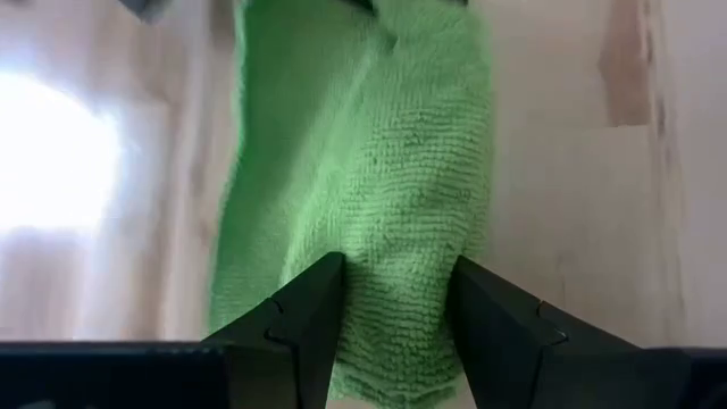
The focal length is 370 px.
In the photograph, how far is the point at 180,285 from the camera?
14.3 cm

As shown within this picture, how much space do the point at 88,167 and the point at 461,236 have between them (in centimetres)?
16.4

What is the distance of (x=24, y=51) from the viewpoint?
179mm

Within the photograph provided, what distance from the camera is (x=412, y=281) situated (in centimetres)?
9.4

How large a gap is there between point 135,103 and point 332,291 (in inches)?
5.41

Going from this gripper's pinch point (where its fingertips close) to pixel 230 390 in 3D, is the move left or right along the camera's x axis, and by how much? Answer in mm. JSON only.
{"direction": "left", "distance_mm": 23}

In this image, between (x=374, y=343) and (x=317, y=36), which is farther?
(x=317, y=36)

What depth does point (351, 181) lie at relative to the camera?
10.5cm

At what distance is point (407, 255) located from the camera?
0.096 meters

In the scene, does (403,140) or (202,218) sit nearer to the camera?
(403,140)

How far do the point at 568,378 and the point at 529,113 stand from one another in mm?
95

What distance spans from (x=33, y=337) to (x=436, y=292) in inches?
6.83

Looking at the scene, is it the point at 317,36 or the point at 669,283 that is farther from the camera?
the point at 317,36

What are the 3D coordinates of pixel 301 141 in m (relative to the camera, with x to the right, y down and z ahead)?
(-0.023, -0.023, 0.128)

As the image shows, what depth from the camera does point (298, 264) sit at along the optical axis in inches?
4.27

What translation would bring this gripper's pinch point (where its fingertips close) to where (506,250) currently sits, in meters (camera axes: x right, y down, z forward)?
(0.035, -0.005, 0.010)

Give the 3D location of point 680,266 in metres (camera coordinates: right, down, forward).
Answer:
(0.094, 0.017, 0.109)

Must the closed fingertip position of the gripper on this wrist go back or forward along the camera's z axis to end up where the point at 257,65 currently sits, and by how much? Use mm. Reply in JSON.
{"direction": "forward", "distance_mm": 23}

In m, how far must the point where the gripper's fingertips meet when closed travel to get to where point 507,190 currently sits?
0.046

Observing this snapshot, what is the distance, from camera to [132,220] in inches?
5.99

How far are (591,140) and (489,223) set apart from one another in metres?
0.042

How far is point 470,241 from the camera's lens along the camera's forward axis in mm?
102

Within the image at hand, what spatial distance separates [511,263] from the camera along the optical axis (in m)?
0.119

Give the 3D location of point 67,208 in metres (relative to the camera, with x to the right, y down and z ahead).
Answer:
(-0.132, 0.000, 0.160)

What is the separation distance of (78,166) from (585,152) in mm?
204

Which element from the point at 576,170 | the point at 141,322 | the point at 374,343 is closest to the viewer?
the point at 374,343

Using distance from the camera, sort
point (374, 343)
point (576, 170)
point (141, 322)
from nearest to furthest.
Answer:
point (374, 343) < point (576, 170) < point (141, 322)
